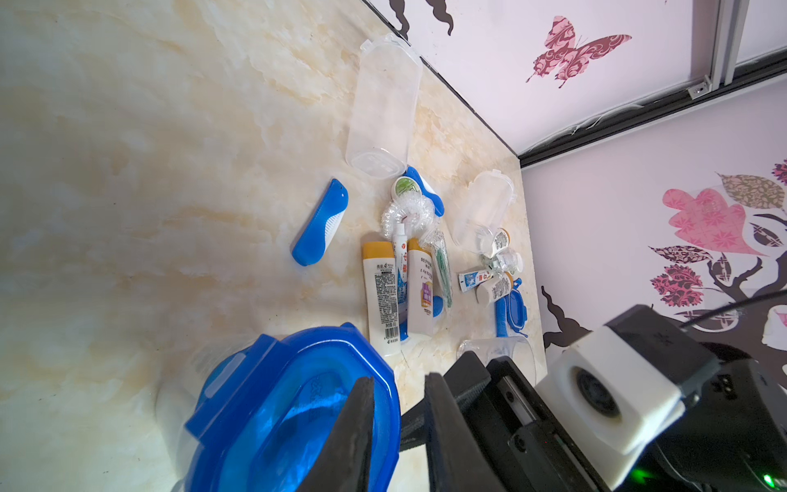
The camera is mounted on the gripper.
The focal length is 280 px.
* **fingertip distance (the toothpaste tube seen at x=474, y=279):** 0.415 meters
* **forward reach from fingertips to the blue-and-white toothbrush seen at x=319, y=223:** 0.194 meters
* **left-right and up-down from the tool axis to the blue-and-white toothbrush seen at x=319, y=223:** 0.079 meters left; 0.028 meters down
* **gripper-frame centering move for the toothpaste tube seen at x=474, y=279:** 0.138 meters right; 0.196 meters down
